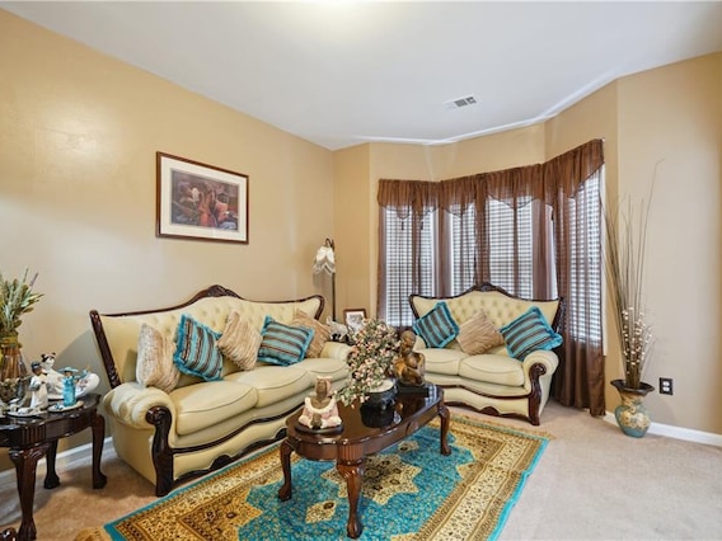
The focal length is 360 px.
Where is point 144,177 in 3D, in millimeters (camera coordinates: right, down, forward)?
(-1843, -795, 3100)

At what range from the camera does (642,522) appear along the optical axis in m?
1.93

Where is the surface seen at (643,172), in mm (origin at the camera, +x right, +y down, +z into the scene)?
(2407, -838, 3102)

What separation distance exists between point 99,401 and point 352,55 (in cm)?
304

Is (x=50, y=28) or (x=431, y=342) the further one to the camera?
(x=431, y=342)

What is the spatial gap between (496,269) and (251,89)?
3.28m

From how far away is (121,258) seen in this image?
9.63ft

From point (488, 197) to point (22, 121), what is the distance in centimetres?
428

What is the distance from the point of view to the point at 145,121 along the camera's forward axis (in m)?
3.10

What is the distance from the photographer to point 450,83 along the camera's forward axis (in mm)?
3295

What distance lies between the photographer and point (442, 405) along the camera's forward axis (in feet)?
8.50

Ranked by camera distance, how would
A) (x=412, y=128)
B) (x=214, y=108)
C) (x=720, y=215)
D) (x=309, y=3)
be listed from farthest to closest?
(x=412, y=128)
(x=214, y=108)
(x=720, y=215)
(x=309, y=3)

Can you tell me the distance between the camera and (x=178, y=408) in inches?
90.6

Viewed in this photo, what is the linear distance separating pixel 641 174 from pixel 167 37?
3.94 meters

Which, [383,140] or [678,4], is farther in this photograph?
[383,140]

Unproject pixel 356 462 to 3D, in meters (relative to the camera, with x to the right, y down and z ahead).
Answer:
(-0.02, 0.99, 1.87)

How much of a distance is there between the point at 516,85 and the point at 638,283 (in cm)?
206

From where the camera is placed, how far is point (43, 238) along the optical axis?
2543mm

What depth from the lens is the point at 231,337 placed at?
10.0 ft

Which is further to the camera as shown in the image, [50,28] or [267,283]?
[267,283]

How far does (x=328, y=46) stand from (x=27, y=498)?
10.9ft

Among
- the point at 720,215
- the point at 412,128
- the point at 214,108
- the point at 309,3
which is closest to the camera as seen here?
the point at 309,3

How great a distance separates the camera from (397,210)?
473 cm
